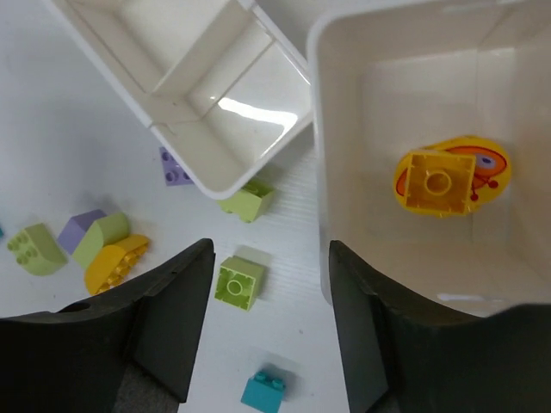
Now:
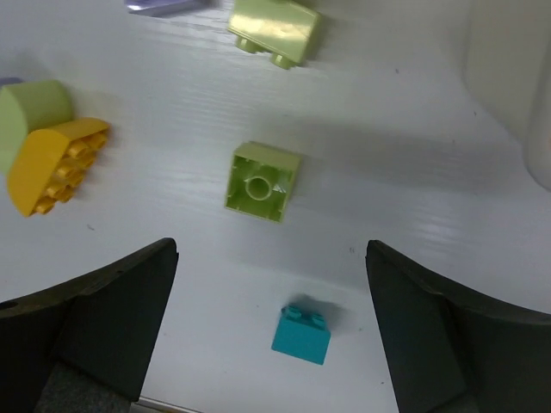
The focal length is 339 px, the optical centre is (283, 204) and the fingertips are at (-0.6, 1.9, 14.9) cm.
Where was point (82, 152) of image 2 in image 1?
[131, 258]
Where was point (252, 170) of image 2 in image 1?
[230, 276]
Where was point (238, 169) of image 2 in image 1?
[222, 275]
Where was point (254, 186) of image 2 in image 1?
[232, 286]
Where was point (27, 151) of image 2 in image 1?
[101, 257]
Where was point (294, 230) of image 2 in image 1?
[260, 316]
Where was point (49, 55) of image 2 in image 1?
[120, 199]
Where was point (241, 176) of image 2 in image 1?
[224, 279]
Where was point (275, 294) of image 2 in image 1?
[251, 362]
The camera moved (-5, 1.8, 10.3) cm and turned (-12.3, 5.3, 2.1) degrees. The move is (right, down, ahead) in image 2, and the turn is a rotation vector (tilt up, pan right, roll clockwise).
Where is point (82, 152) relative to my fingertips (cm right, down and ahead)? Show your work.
Match in image 1: (131, 258)
Lens distortion: small
With the camera's turn undone = (131, 258) rotated by (12.3, -5.3, -2.1) degrees = (95, 192)
Parallax in y = 192 - 152 = 40 px
Pixels from centre = 192 - 204 = -12 px
Depth = (focal length · move down - pixels from centre · move ahead) / parallax = (339 · 1.8 - (-12) · 10.3) / 40 = (610.2 - (-123.6)) / 40 = 733.8 / 40 = 18.3 cm
Right of the camera = (x - centre x) · depth / focal length = (82 - 283) · 18.3 / 339 = -10.9 cm
Down from the camera = (y - centre y) · depth / focal length = (152 - 204) · 18.3 / 339 = -2.8 cm
Offset = (right, down, depth) - fingertips = (-10.9, -2.8, 18.3) - (-0.6, 1.9, 14.9) = (-10.3, -4.7, 3.4) cm
Between the fingers? no
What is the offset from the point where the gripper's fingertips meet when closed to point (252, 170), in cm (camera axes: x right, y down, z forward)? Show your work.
Match in image 1: (230, 276)
Lens distortion: small
With the camera's turn undone = (230, 276) rotated by (12.3, -5.3, -2.1) degrees = (200, 205)
Parallax in x = 200 - 252 = -52 px
Pixels from centre = 200 - 283 = -83 px
Depth = (focal length · move right - pixels from centre · move ahead) / parallax = (339 · (-5) - (-83) · 10.3) / (-52) = (-1695 - (-854.9)) / (-52) = -840.1 / (-52) = 16.2 cm
Right of the camera = (x - centre x) · depth / focal length = (252 - 283) · 16.2 / 339 = -1.5 cm
Down from the camera = (y - centre y) · depth / focal length = (170 - 204) · 16.2 / 339 = -1.6 cm
Offset = (right, down, depth) - fingertips = (-1.5, -1.6, 16.2) - (-0.6, 1.9, 14.9) = (-0.9, -3.5, 1.3) cm
Between the fingers? no
